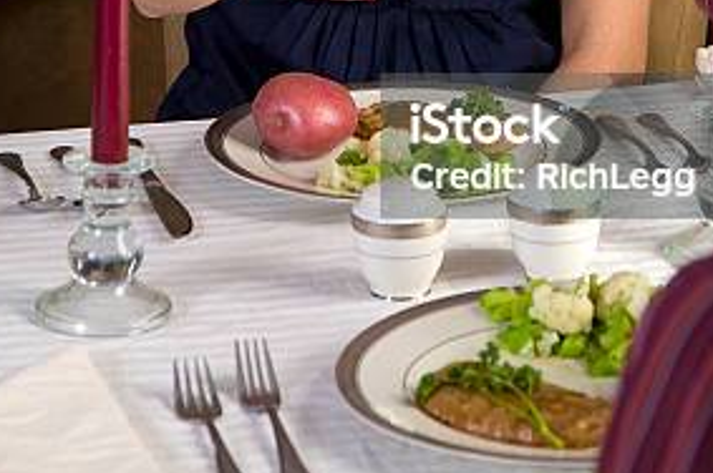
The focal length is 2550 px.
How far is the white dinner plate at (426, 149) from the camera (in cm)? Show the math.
Edges: (211, 154), (601, 137)
Actual size parallel to the image plane ≈ 26.3 cm
Apparent size = sqrt((601 - 211)^2 + (154 - 137)^2) = 390 px
Depth = focal length * actual size / apparent size = 2550 * 26.3 / 390 = 172.0 cm
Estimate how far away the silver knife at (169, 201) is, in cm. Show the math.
Edges: (145, 170), (186, 236)
Actual size parallel to the image plane ≈ 5.0 cm
Apparent size = sqrt((186 - 145)^2 + (236 - 170)^2) = 78 px
Depth = focal length * actual size / apparent size = 2550 * 5.0 / 78 = 163.5 cm
